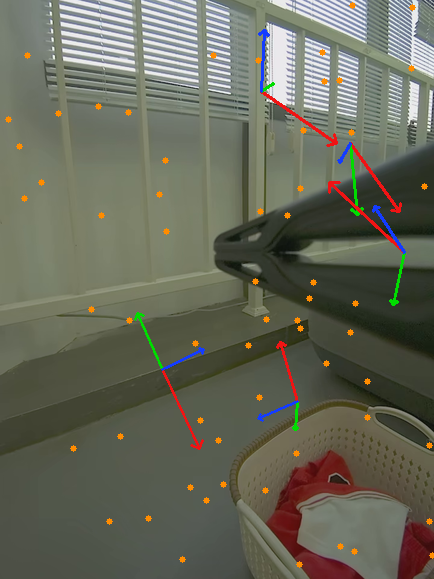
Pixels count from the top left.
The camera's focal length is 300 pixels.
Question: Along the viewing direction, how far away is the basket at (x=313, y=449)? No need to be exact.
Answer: About 513 millimetres

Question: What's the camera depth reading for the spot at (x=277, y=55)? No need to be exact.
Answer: About 967 millimetres

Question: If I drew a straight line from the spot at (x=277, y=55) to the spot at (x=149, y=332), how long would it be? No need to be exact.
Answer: About 1058 millimetres

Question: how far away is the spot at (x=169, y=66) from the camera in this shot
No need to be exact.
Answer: About 799 millimetres

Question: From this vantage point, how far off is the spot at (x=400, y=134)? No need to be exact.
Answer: About 1328 millimetres

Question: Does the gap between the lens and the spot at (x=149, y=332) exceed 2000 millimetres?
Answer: No

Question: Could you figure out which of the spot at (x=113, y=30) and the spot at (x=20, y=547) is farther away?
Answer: The spot at (x=113, y=30)

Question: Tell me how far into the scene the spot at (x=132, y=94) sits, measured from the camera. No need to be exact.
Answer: About 810 millimetres

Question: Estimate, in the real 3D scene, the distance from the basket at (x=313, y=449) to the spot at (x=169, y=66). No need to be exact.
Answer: About 1008 millimetres

